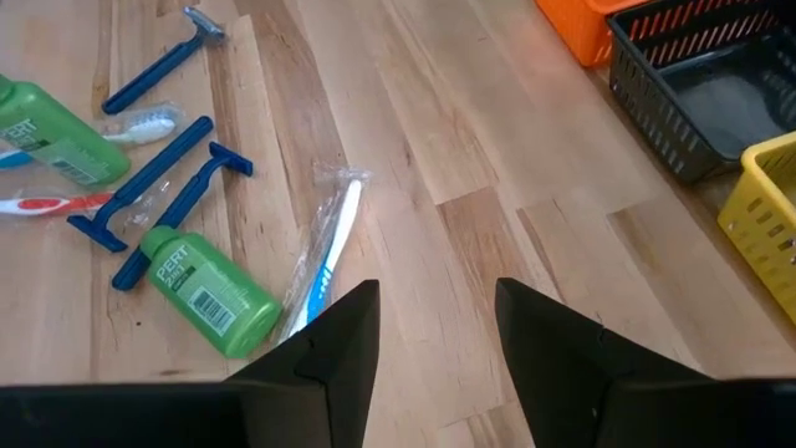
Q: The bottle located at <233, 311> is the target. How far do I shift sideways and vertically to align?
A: Left: 4.1 in; down: 2.5 in.
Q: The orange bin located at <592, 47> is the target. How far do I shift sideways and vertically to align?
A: Right: 4.5 in; up: 2.8 in.
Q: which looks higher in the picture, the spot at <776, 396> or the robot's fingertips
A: The robot's fingertips.
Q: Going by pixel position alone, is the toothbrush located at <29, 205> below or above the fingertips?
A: Above.
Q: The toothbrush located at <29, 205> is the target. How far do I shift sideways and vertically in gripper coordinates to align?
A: Left: 11.1 in; down: 1.3 in.
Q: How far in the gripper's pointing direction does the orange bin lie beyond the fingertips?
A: Around 7.6 in.
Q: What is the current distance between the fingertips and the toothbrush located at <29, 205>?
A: Around 13.1 in.
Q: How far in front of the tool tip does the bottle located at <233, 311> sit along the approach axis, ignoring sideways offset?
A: Around 3.5 in.
